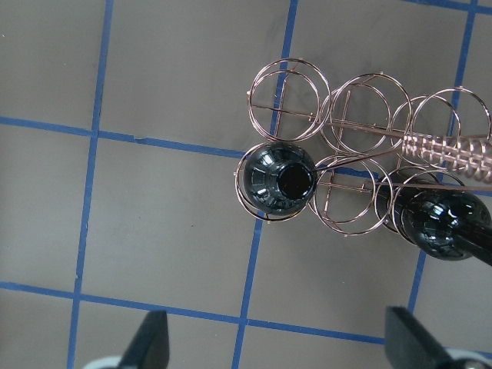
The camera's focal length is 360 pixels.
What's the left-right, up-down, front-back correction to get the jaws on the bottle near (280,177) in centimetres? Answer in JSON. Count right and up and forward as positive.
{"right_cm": 1, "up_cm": 6, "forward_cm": 9}
